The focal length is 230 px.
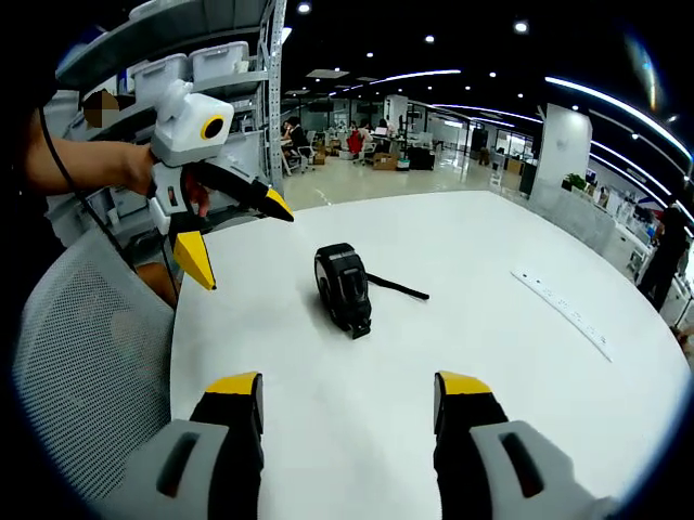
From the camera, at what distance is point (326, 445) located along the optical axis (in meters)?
0.160

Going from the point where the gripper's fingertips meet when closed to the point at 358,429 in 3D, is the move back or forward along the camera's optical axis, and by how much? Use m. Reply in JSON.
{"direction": "forward", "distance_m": 0.050}

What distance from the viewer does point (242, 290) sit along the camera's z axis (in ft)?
1.087

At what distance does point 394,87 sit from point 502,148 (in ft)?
11.517

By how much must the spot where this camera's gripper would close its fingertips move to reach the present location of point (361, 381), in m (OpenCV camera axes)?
(0.006, 0.059, 0.094)

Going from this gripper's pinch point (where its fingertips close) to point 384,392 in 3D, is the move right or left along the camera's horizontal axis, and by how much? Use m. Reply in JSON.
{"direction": "right", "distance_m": 0.029}

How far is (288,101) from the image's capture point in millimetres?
4901

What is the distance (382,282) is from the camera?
35.0 centimetres

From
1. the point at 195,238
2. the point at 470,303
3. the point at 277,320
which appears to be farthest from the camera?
the point at 470,303

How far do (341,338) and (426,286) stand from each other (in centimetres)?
16.7

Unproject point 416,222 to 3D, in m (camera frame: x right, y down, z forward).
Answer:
(0.164, -0.113, 0.556)

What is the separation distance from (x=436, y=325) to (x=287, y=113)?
6.656 meters

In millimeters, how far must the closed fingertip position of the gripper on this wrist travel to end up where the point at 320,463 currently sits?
117

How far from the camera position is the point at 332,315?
28.4cm

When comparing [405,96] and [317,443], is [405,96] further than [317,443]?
Yes

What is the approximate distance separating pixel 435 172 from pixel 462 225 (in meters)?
4.916

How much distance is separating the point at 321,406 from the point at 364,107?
702.2cm

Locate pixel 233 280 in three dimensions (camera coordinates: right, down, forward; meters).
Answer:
(-0.201, 0.022, 0.352)

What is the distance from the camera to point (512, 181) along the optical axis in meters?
4.253

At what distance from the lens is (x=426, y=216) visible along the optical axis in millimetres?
599

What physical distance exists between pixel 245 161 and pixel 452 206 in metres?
0.993

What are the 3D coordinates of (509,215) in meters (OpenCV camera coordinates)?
(0.578, -0.192, 0.686)

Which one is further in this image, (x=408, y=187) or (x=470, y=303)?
(x=408, y=187)

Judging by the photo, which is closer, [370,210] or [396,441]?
[396,441]

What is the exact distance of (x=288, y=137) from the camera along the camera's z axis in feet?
12.984

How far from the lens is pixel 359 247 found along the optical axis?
44.7cm

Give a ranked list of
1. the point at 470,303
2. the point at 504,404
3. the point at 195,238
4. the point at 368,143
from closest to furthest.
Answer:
the point at 195,238 → the point at 504,404 → the point at 470,303 → the point at 368,143
